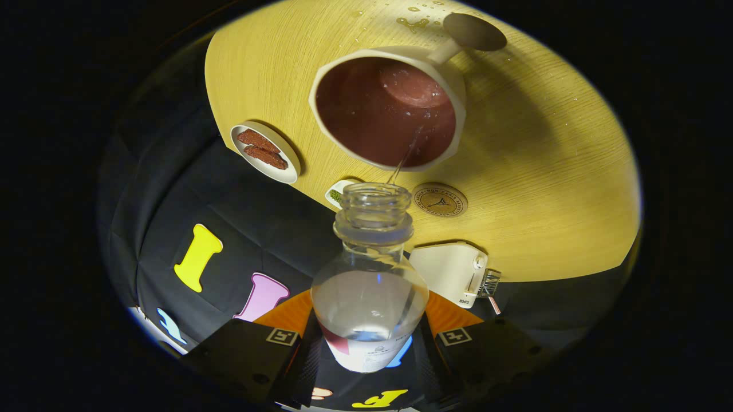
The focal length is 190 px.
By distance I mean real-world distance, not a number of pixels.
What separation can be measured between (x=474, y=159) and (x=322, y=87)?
0.181 metres

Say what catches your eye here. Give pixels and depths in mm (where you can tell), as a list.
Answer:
- worktop (544, 171)
- tilted bottle (370, 286): 85 mm
- cup (385, 109): 131 mm
- coaster (440, 200): 278 mm

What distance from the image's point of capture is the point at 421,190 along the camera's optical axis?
10.92 inches

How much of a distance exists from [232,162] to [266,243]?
0.423 m

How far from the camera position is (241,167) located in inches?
23.58

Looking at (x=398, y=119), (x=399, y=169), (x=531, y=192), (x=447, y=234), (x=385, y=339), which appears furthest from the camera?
(x=447, y=234)

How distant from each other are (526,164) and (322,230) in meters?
0.599

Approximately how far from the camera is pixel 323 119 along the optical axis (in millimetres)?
95

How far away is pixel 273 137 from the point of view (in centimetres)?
26.6

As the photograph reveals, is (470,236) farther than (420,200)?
Yes

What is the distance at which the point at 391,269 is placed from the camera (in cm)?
9.0

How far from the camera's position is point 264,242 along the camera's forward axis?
55.9 centimetres

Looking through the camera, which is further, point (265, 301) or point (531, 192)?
point (265, 301)

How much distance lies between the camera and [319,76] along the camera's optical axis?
0.216 ft

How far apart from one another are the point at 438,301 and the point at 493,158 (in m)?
0.176

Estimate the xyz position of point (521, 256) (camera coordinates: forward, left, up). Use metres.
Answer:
(0.339, -0.367, -0.121)

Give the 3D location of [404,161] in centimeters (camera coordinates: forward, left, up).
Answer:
(10.9, -2.0, 3.7)

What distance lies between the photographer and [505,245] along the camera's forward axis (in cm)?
33.0
